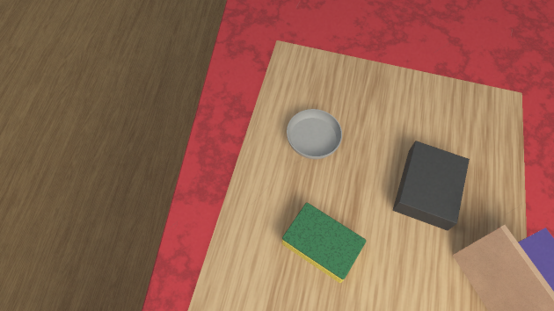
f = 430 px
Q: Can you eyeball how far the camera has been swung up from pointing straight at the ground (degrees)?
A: 27°
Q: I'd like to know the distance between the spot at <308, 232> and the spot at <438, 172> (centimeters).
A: 19.6 cm
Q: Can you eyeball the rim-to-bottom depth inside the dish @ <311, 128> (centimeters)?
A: 1.4 cm
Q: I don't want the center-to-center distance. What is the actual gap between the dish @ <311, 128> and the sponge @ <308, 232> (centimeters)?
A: 7.2 cm
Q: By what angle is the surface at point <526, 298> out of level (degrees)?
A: 71°
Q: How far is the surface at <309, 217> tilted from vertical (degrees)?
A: 90°
